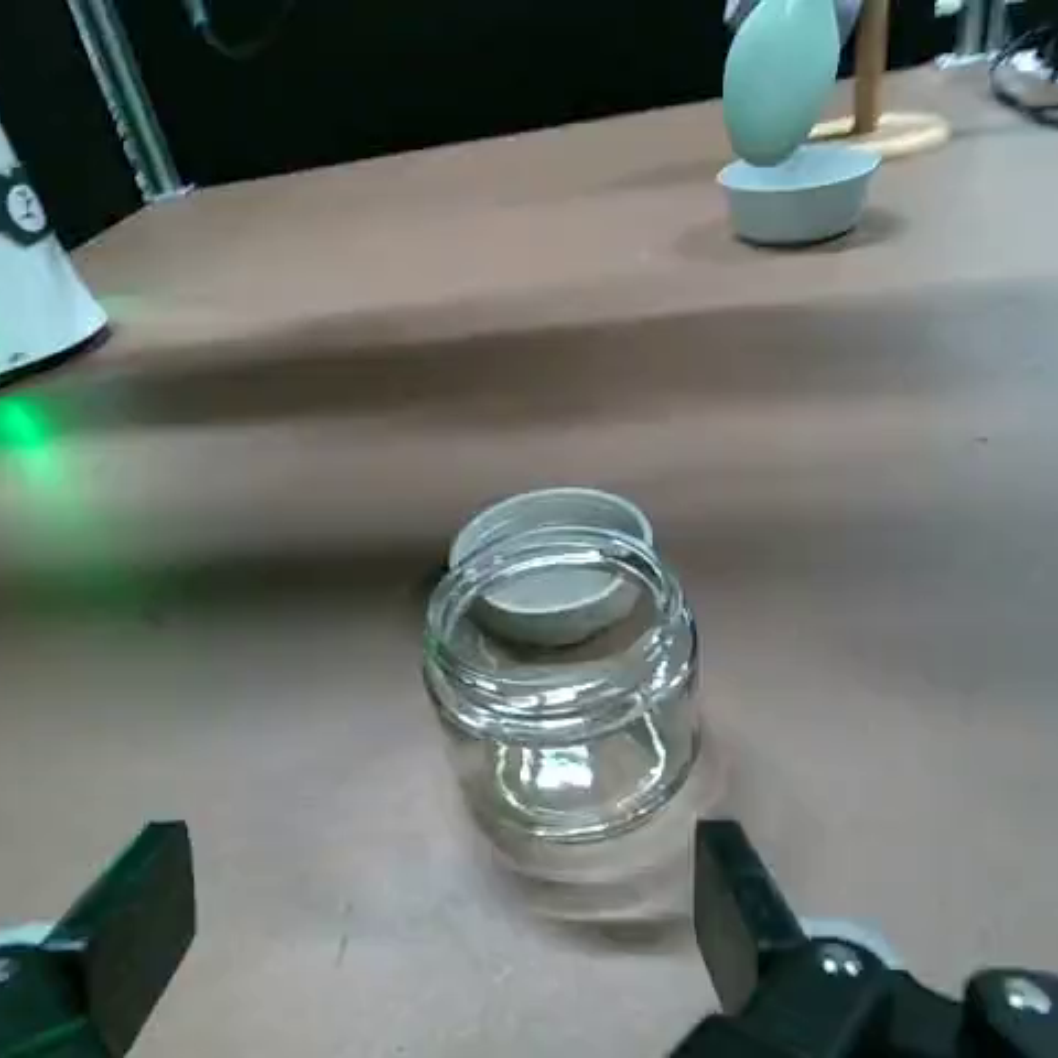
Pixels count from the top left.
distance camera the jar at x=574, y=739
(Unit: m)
0.236 m
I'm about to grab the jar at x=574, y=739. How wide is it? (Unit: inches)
3.1 in
